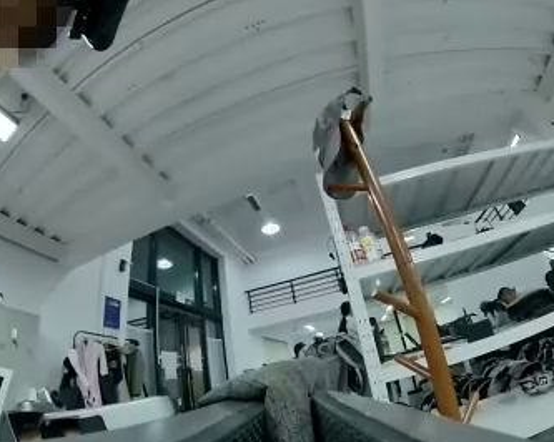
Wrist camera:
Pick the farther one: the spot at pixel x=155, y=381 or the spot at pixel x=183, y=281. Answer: The spot at pixel x=183, y=281.
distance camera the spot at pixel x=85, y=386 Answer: About 6.7 ft.
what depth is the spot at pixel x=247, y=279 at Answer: About 23.1 ft.
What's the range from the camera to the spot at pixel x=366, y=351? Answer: About 2.7 ft.
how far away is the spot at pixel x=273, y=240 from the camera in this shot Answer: About 23.1 ft.
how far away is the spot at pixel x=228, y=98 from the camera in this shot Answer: About 6.0 ft.
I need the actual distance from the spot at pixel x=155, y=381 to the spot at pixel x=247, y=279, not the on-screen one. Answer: About 12.6 ft.
